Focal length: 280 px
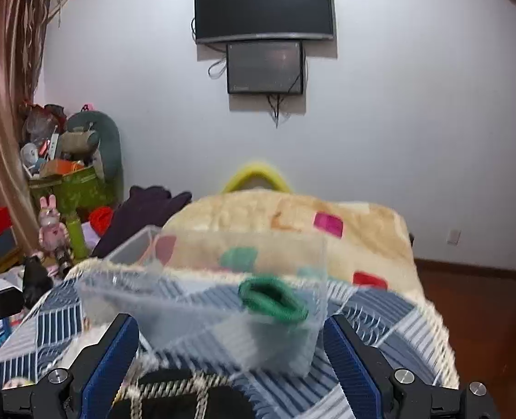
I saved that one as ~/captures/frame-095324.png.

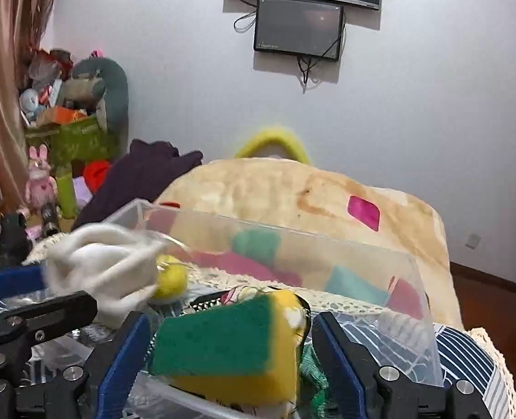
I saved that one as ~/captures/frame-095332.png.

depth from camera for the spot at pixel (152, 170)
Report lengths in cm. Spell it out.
Seventy centimetres
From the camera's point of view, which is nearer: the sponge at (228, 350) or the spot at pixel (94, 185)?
The sponge at (228, 350)
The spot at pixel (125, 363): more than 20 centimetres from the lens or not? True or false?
False
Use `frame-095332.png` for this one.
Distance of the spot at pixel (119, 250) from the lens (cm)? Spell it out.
Sixteen centimetres
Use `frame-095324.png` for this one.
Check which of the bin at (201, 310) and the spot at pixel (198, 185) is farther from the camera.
The spot at pixel (198, 185)
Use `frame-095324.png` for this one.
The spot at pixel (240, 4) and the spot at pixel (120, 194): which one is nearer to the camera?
The spot at pixel (240, 4)
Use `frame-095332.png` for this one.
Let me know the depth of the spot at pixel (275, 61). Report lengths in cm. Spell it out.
One hundred twenty-five centimetres
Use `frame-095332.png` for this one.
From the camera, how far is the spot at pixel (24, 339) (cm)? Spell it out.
Seven centimetres
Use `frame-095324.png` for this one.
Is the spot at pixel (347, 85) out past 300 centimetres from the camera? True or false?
False
